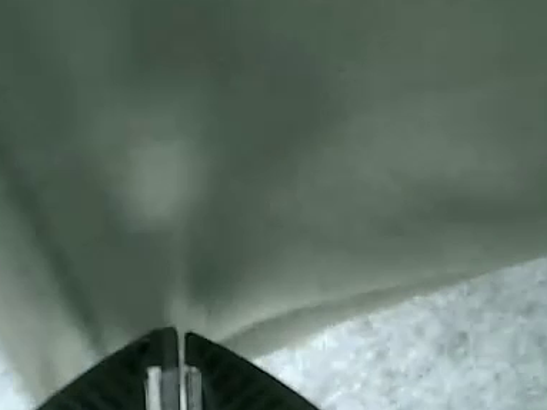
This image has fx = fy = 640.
In this picture, how far from the camera is the surface at <186, 127>?
A) 4 cm
B) 21 cm
C) 12 cm
D) 7 cm

C)

Find which of the surface at <520, 346> and the surface at <432, 210> lies farther from the camera.
A) the surface at <432, 210>
B) the surface at <520, 346>

B)

For this image, determine the depth of the surface at <54, 233>.
A) 58 cm
B) 125 cm
C) 12 cm
D) 27 cm

C)

Tell me the distance between the surface at <49, 299> and the surface at <54, 233>.
A) 3 cm
B) 2 cm
C) 7 cm
D) 13 cm

B)

From where this photo was taken, how far away is the surface at <49, 299>?
A) 39 cm
B) 67 cm
C) 13 cm
D) 23 cm

C)

